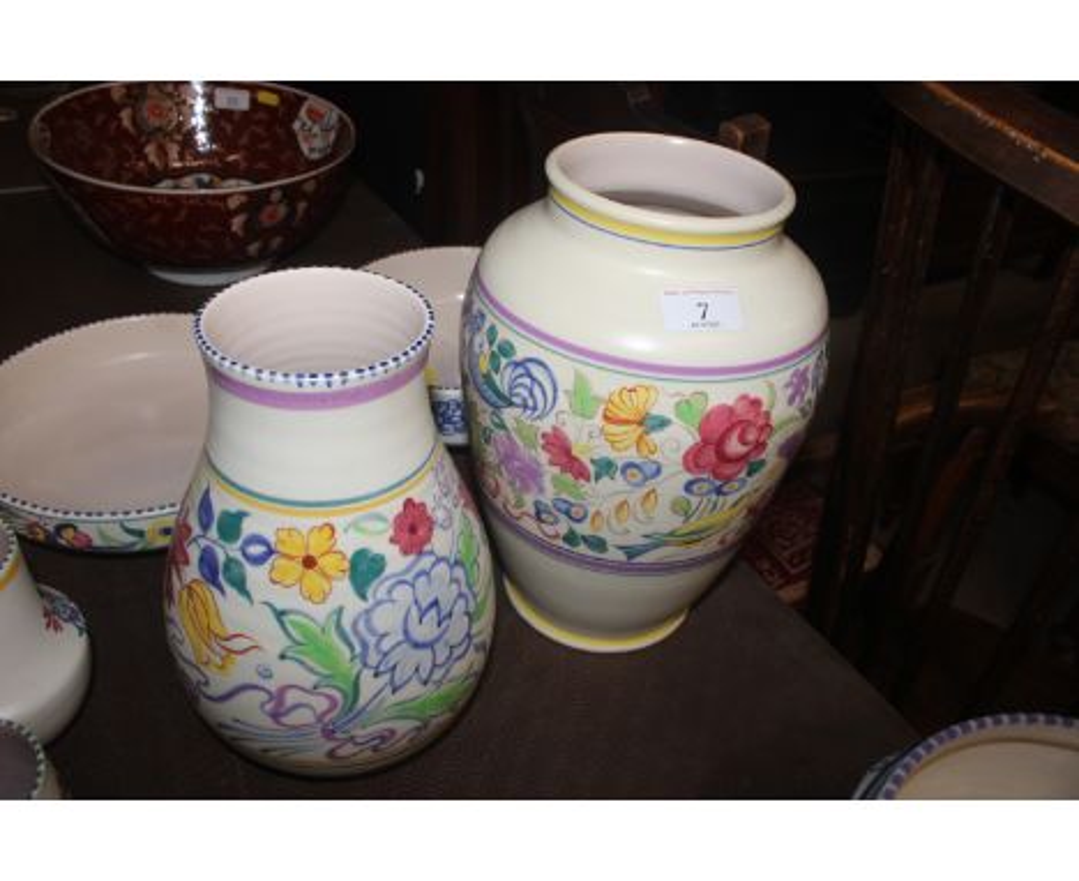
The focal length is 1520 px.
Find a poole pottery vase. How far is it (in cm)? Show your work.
Pixel: (637, 379)
Edges: (586, 646), (683, 139)
Apparent size = sqrt((683 - 586)^2 + (646 - 139)^2) = 516 px
True size: about 25.1 cm
Distance = focal length * true size / apparent size = 1520 * 25.1 / 516 = 73.9 cm
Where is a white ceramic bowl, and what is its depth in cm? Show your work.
Pixel: (446, 305)
Edges: (429, 247), (457, 443)
Apparent size = sqrt((457 - 429)^2 + (443 - 247)^2) = 198 px
True size: about 13.8 cm
Distance = focal length * true size / apparent size = 1520 * 13.8 / 198 = 105.9 cm
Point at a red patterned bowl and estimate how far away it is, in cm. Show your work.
Pixel: (197, 171)
Edges: (38, 157), (344, 183)
Apparent size = sqrt((344 - 38)^2 + (183 - 157)^2) = 307 px
True size: about 23.3 cm
Distance = focal length * true size / apparent size = 1520 * 23.3 / 307 = 115.4 cm
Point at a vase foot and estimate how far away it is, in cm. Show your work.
Pixel: (584, 637)
Edges: (517, 612), (669, 635)
Apparent size = sqrt((669 - 517)^2 + (635 - 612)^2) = 154 px
True size: about 8.8 cm
Distance = focal length * true size / apparent size = 1520 * 8.8 / 154 = 86.9 cm
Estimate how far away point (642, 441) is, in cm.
72.5
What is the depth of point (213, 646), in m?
0.685
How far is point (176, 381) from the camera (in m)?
0.982
